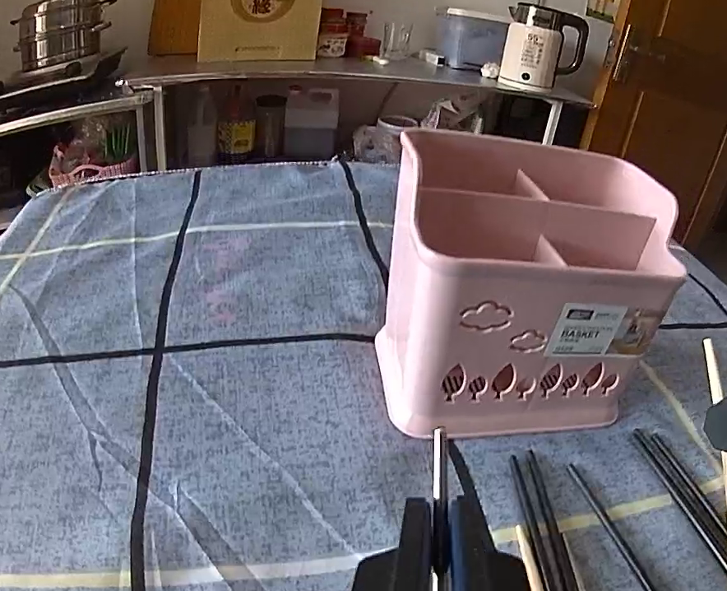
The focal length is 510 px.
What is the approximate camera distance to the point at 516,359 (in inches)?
9.64

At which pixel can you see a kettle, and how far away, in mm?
(539, 47), 1121 mm

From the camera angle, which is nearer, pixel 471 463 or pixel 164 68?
pixel 471 463

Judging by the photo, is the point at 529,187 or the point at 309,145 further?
the point at 309,145

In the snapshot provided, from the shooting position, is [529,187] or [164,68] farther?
[164,68]

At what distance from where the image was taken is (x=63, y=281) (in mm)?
363

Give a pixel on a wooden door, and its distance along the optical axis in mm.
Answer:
(700, 63), 1215 mm

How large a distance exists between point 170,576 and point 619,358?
255mm

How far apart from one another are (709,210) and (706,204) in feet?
0.164

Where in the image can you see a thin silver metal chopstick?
(438, 467)

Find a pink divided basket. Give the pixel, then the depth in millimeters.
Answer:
(445, 327), 229 millimeters

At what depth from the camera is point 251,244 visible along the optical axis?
0.419 m

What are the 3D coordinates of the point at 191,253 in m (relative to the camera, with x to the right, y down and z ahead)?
(-0.143, -0.038, 0.404)

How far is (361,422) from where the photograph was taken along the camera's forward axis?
270mm

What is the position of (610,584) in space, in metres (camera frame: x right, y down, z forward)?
(0.116, 0.135, 0.191)

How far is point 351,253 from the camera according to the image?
41.3cm

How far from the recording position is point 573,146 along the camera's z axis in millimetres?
1347

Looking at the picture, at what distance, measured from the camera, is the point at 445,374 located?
9.71 inches

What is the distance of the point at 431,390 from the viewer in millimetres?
254

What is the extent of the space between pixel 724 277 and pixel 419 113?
178.6cm

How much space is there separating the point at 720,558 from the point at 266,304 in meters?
0.328

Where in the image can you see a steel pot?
(62, 38)
